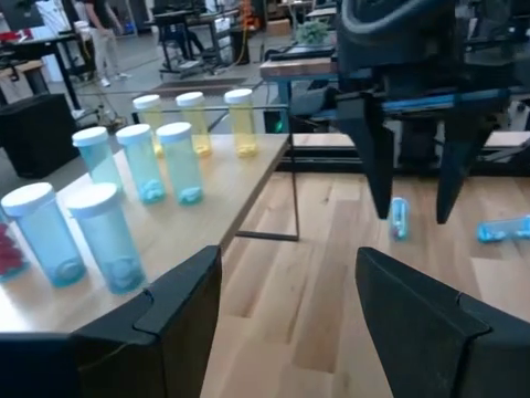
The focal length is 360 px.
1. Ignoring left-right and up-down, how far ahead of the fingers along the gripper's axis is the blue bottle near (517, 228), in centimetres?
28.5
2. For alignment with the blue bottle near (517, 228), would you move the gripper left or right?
right
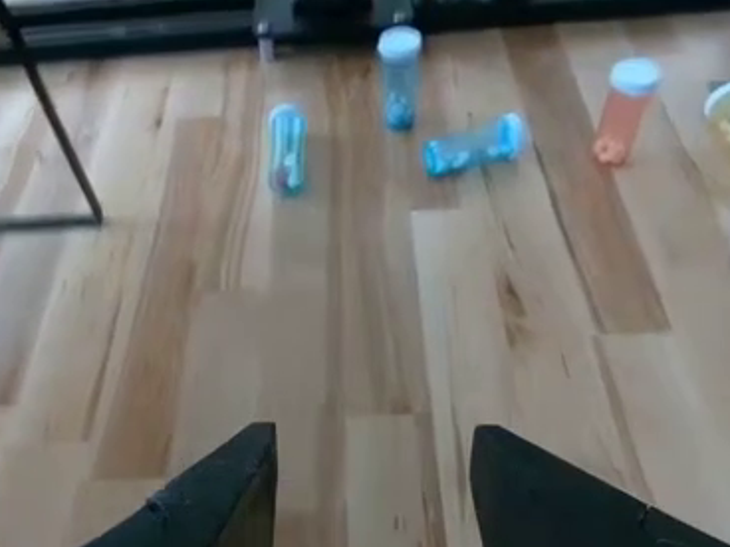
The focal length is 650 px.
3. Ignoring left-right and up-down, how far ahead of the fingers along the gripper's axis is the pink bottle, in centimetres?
30.3
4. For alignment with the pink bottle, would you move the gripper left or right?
right
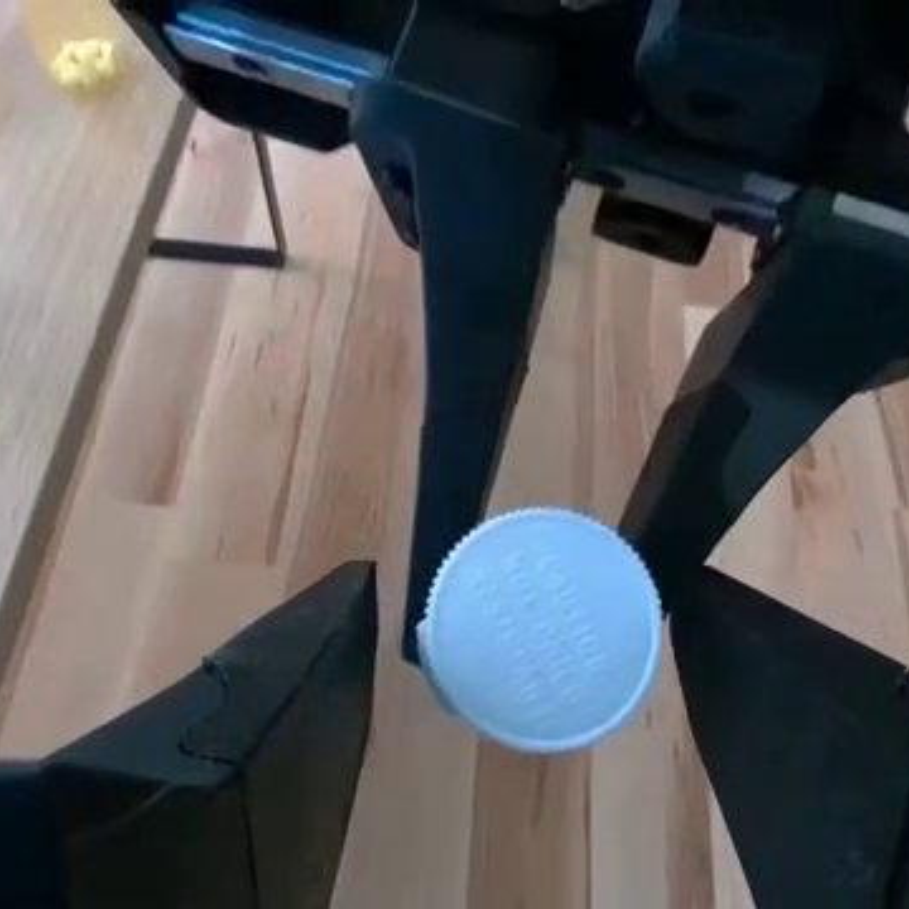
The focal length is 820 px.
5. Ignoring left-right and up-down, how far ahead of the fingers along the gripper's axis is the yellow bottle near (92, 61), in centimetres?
17.7
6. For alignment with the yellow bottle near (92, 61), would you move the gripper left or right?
left
